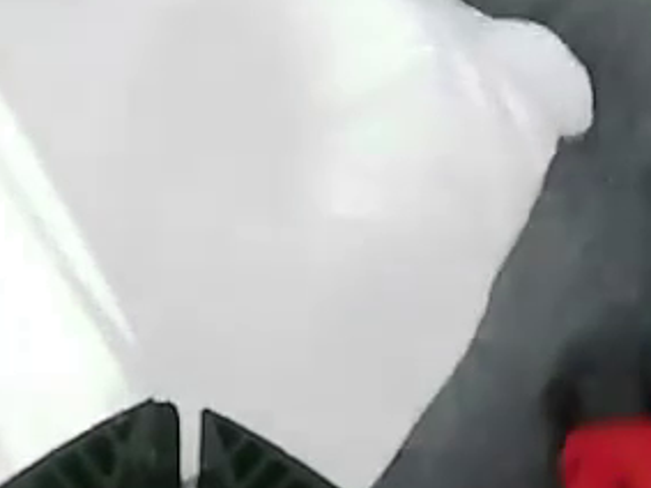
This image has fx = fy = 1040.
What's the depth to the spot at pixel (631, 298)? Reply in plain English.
Its depth is about 11.3 in.

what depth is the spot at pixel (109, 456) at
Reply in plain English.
Approximately 4.8 in.

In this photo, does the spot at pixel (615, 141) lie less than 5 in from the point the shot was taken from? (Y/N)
N

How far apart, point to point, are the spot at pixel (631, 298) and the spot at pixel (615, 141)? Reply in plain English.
Estimated: 1.7 in.

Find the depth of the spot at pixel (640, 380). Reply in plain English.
It's about 11.5 in away.

